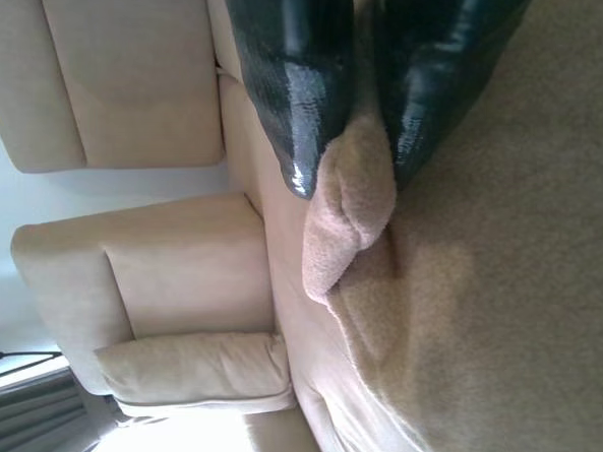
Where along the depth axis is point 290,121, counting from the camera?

About 0.06 m.

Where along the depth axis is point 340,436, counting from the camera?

About 0.70 m.

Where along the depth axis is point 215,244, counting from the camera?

About 0.88 m.

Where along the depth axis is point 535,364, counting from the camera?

About 0.09 m.

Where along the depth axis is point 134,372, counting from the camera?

About 0.98 m.

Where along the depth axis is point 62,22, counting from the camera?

About 0.93 m.

